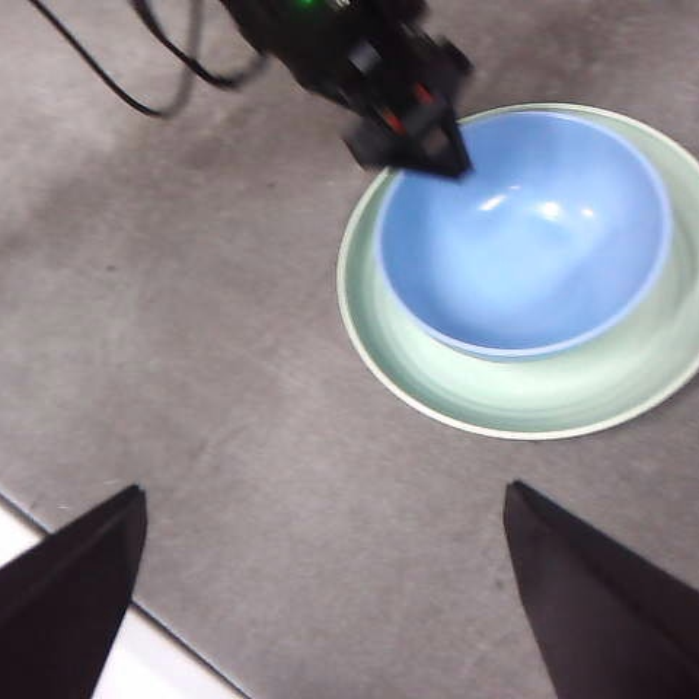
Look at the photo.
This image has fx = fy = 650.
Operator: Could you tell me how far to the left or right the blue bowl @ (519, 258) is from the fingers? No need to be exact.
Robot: right 110 millimetres
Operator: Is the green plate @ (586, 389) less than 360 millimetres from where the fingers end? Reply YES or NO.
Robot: YES
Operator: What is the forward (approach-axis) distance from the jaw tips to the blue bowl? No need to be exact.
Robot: 262 millimetres
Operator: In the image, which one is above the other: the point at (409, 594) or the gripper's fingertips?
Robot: the gripper's fingertips
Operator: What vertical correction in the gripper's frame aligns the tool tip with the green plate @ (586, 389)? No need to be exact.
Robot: down 68 millimetres
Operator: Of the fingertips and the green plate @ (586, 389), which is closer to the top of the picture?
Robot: the green plate @ (586, 389)
